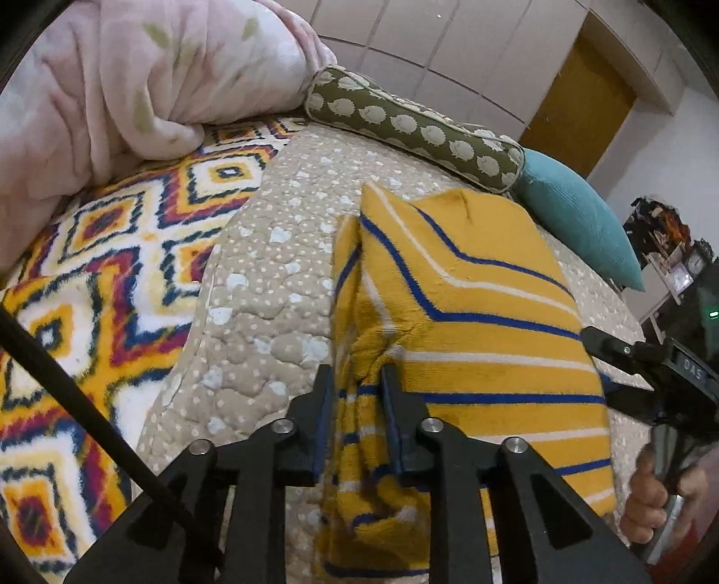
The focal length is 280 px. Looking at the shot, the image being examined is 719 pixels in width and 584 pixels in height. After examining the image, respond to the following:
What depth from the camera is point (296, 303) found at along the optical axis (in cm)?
17.0

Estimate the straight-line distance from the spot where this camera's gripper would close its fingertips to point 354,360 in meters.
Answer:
0.006

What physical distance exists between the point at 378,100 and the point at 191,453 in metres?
0.49

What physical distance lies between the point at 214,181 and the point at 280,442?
0.26m

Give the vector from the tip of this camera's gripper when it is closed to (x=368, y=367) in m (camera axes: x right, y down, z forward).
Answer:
(0.005, -0.004, -0.002)

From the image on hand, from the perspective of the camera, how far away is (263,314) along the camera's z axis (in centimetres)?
15.7

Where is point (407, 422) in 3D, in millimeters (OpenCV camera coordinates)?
(17, 40, 85)

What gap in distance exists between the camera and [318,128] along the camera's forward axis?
39.9cm

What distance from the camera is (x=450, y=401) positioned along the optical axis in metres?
0.11

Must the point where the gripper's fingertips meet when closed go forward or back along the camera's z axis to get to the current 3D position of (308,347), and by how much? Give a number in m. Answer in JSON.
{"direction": "forward", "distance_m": 0.023}

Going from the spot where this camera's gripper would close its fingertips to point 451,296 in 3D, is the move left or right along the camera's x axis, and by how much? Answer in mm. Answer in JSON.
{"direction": "right", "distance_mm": 50}

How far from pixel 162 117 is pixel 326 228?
0.697 ft

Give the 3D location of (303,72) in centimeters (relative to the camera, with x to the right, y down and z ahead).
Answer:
(-8.9, -37.3, 33.0)

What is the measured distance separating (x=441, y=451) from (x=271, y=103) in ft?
1.56

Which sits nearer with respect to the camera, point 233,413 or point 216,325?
point 233,413

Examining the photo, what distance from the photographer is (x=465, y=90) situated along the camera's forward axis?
4.582 feet

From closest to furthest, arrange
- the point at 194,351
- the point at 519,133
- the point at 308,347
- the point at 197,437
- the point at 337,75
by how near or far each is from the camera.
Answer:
the point at 197,437 → the point at 194,351 → the point at 308,347 → the point at 337,75 → the point at 519,133

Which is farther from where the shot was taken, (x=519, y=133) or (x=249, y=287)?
(x=519, y=133)

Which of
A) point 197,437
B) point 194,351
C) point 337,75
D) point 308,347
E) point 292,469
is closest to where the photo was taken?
point 292,469

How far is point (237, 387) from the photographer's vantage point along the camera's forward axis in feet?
0.41

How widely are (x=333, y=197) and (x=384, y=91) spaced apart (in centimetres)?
30.2

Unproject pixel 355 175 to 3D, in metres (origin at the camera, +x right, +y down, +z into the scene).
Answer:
(-0.003, -0.154, 0.315)

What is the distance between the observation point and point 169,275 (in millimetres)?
151

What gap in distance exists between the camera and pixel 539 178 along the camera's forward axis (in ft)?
1.24

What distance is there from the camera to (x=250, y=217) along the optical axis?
207 millimetres

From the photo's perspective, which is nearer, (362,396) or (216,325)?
(362,396)
